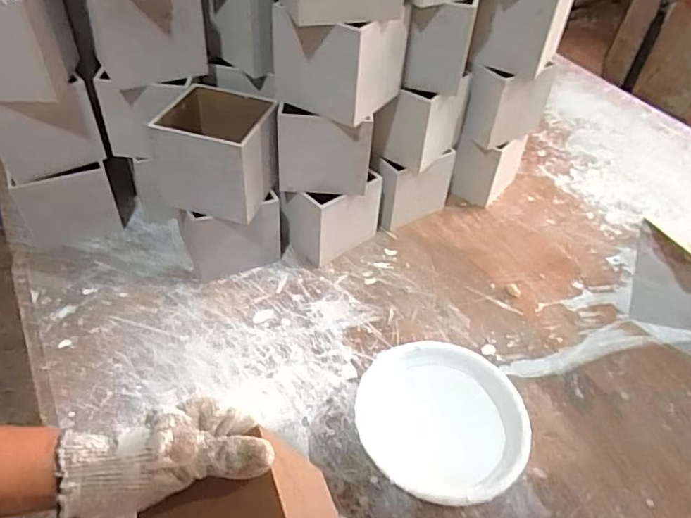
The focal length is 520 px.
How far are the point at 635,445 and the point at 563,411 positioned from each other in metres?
0.080

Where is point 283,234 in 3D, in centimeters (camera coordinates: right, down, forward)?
(-8.8, -3.4, 73.9)

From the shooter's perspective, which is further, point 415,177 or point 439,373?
point 415,177

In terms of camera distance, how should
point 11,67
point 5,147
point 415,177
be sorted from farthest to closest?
point 415,177 → point 5,147 → point 11,67

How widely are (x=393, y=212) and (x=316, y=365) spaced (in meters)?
0.273

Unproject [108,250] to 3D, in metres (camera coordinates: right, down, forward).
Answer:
(-0.332, -0.012, 0.727)

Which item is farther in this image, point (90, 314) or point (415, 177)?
point (415, 177)

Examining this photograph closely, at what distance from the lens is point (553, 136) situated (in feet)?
3.338

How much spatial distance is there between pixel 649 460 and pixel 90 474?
0.552 m

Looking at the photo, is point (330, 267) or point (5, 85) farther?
point (330, 267)

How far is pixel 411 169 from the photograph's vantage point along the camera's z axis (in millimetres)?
731

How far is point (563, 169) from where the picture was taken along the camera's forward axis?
94.1 cm

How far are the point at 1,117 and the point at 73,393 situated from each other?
0.324 metres

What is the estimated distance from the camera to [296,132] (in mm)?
618

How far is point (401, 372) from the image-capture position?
0.568m

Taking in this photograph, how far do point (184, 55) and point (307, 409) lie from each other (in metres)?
0.451

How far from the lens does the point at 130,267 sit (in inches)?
27.69

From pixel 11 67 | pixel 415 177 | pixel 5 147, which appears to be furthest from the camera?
pixel 415 177

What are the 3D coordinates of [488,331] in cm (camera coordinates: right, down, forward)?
(18.6, 9.4, 67.1)

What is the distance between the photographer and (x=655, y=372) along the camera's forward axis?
0.643m

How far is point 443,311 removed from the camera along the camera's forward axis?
0.689m

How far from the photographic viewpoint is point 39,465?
332mm

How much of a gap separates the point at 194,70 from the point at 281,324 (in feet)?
1.127
